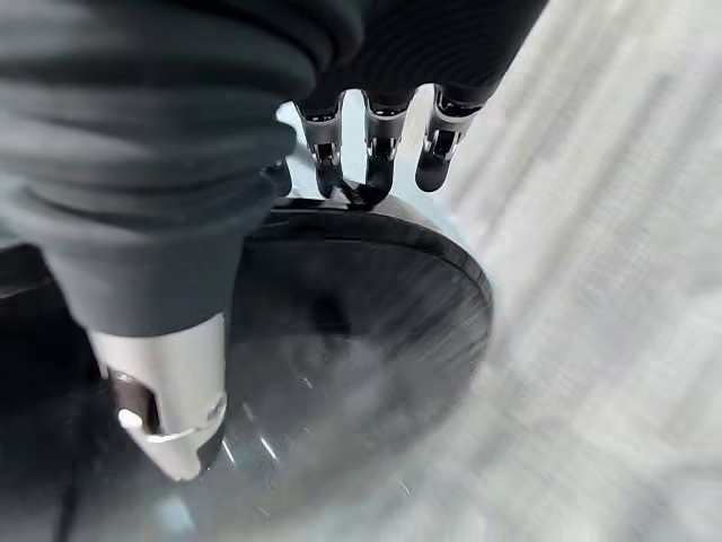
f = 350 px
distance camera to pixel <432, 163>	6.0 inches
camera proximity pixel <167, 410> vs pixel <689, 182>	pixel <167, 410>
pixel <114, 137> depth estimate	1.7 inches
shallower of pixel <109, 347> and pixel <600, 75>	pixel <109, 347>
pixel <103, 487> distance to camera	7.2 inches
